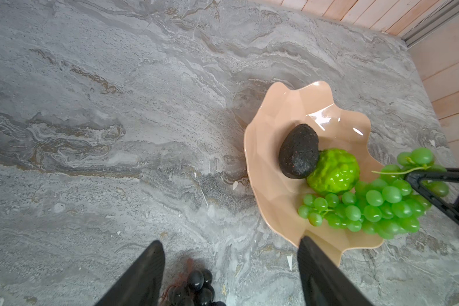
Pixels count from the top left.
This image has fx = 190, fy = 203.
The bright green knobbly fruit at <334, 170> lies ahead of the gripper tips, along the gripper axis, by 164 mm.
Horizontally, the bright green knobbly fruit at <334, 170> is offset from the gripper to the right.
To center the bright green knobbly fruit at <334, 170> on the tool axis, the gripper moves 149 mm right and 75 mm down.
